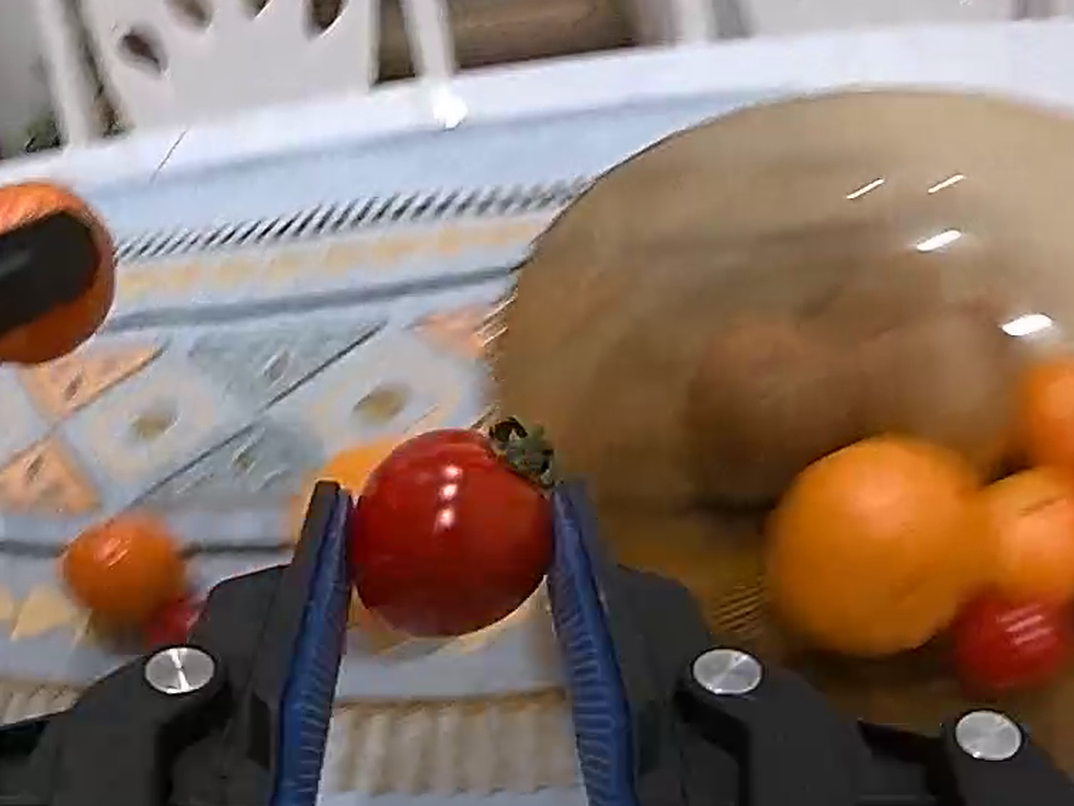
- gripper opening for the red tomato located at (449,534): 2.6 cm.
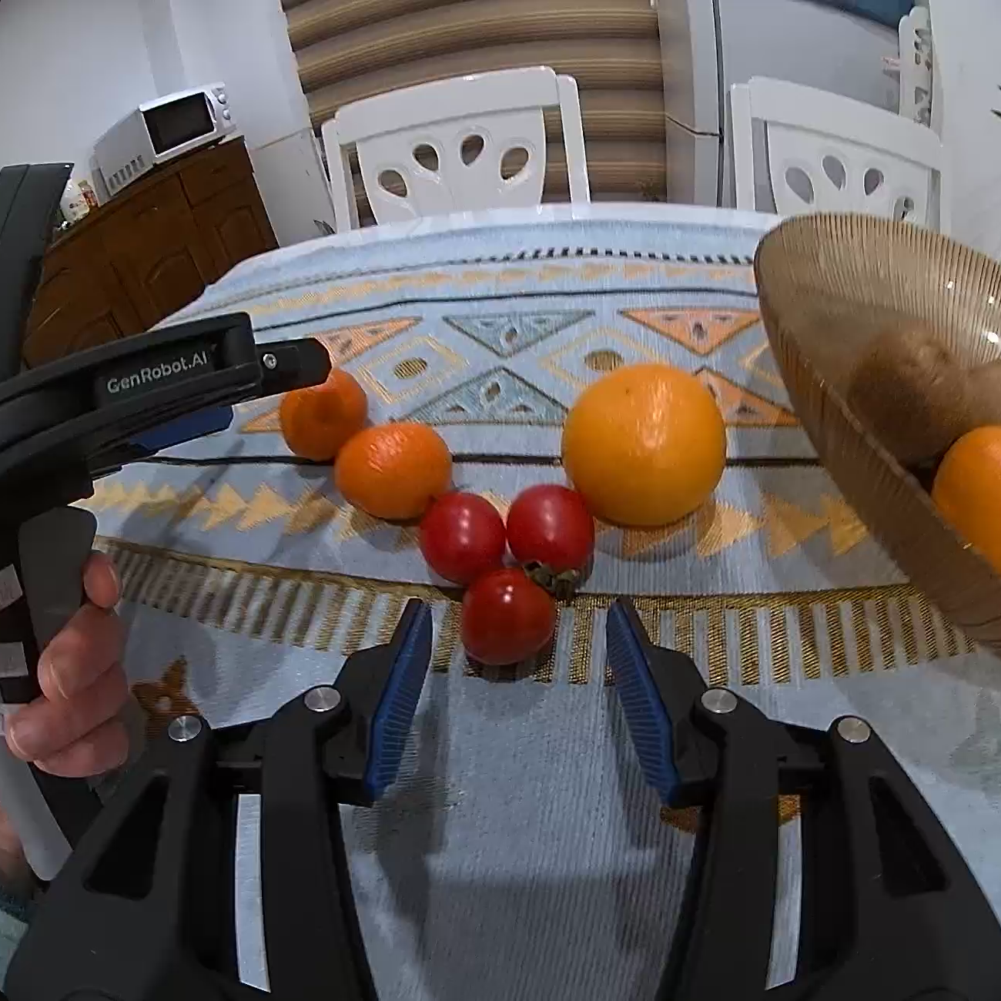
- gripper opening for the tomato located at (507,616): 2.7 cm.
